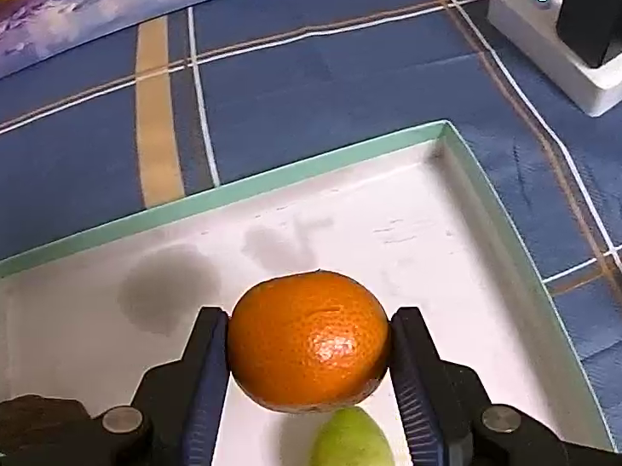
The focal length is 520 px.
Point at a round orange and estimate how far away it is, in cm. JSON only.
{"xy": [304, 338], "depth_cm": 10.1}
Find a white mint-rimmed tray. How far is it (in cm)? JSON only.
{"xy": [403, 211], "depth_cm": 28.2}
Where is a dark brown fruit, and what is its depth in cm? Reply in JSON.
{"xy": [30, 419], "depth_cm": 21.6}
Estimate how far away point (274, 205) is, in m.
0.292
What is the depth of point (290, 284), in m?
0.111
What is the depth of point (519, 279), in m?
0.238
